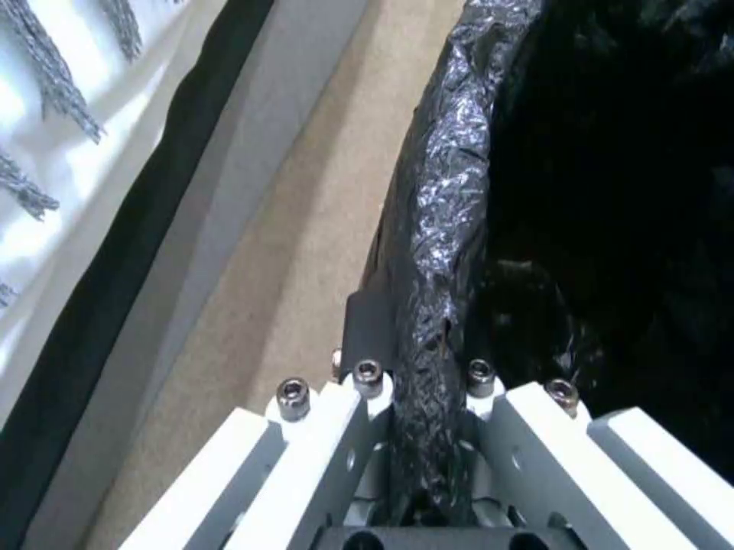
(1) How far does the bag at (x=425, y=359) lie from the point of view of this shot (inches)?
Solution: 3.5
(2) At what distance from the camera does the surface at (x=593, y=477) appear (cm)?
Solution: 6.5
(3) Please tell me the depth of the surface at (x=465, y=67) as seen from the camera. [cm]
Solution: 11.5
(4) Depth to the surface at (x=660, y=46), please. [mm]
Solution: 159
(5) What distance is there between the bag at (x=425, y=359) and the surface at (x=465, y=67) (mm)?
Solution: 70
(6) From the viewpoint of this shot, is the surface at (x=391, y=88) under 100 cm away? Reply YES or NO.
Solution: YES
